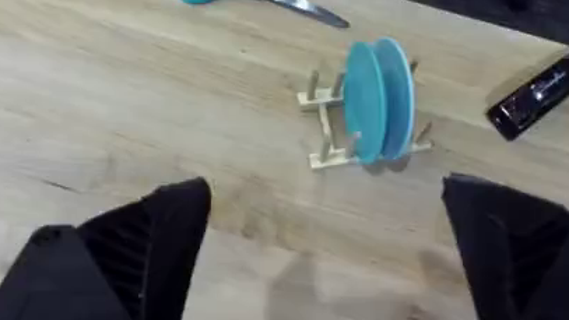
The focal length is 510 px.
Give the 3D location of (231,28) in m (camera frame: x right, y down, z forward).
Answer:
(-0.058, -0.145, 0.569)

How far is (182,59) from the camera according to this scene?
1.823 feet

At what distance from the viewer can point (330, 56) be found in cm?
56.1

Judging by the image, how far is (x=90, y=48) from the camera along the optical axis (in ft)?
1.828

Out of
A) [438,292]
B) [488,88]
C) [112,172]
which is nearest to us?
[438,292]

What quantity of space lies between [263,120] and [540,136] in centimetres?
30.0

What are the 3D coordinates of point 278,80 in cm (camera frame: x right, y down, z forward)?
(-0.6, -8.6, 55.1)

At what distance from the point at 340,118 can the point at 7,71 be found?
34.6cm

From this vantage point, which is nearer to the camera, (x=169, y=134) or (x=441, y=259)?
(x=441, y=259)

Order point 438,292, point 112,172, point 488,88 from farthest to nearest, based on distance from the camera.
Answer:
point 488,88 > point 112,172 > point 438,292

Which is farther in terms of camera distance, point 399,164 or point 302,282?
point 399,164

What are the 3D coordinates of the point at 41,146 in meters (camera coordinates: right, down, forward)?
(-0.238, -0.014, 0.523)

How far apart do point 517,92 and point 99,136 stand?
423 millimetres

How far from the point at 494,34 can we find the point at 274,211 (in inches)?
12.88

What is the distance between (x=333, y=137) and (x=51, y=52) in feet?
1.014

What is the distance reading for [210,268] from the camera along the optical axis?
0.489m

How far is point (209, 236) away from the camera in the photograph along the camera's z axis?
0.498 meters

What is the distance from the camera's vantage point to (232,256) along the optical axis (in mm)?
493

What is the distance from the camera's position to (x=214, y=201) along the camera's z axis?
1.665ft

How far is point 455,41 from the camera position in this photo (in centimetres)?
57.1

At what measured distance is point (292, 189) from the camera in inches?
20.25

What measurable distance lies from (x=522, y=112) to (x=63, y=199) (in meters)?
0.456

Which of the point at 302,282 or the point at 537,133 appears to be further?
the point at 537,133
